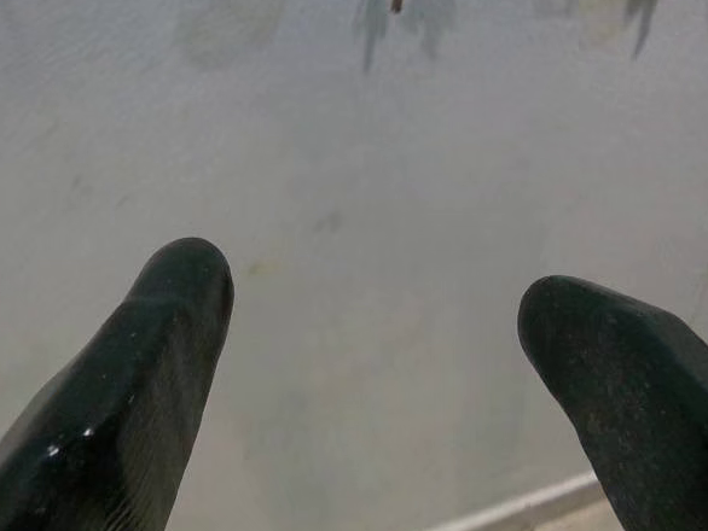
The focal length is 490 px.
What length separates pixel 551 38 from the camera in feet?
1.260

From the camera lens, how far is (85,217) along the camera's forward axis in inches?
13.99

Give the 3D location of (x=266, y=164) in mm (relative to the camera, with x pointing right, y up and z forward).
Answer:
(-67, 77, 373)

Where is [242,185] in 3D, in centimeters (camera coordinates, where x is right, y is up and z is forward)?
(-8.6, 6.2, 37.7)

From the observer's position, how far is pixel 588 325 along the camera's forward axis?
83mm

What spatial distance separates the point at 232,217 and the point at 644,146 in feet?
1.291

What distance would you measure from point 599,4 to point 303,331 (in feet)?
1.225

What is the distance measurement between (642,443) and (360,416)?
52.3 cm

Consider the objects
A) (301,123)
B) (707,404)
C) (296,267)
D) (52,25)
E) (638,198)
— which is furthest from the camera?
(638,198)

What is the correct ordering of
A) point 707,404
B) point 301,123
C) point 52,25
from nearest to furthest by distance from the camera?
point 707,404
point 52,25
point 301,123

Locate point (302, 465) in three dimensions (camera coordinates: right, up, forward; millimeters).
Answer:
(-62, -239, 591)

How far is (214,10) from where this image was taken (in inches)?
12.09

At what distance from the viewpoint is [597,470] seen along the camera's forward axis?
0.082 metres

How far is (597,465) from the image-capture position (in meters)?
0.082

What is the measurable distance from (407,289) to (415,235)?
0.197 feet

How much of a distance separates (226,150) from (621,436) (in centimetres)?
33.3

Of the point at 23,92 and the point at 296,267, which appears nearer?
the point at 23,92

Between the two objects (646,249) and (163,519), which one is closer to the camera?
(163,519)

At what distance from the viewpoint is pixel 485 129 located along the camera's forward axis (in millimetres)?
411

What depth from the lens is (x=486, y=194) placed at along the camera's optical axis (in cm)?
44.8

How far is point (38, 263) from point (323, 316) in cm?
23.9

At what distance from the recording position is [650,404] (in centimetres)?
6.8

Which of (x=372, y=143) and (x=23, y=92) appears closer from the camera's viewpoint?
(x=23, y=92)
